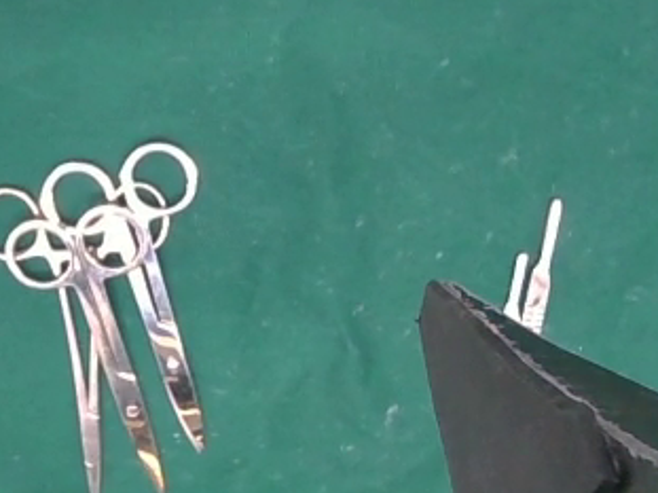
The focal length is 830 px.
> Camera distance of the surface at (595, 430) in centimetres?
~8.7 centimetres
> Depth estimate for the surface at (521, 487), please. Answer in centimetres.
~10.7 centimetres
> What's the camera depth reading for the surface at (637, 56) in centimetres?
~31.3 centimetres
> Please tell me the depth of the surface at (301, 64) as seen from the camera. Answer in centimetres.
~29.2 centimetres
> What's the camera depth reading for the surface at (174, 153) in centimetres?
~29.5 centimetres
